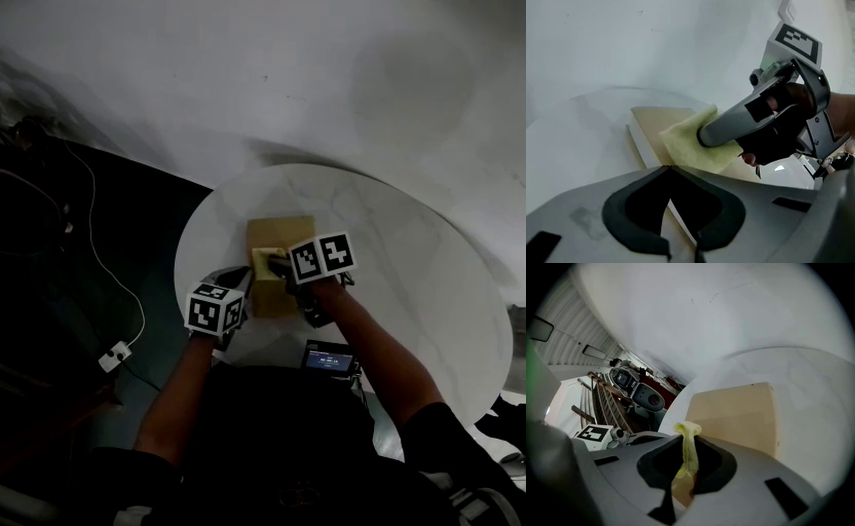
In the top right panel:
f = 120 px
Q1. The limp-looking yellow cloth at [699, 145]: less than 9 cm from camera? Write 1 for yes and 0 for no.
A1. 0

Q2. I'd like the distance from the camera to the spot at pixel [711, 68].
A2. About 40.3 cm from the camera.

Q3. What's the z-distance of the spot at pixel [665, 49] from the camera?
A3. The camera is 31.1 cm from the spot at pixel [665, 49].

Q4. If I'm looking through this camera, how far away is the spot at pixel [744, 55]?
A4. 40.3 cm.

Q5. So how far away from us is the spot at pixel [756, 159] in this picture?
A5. About 14.8 cm.

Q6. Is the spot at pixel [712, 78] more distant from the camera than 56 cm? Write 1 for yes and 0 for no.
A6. 0

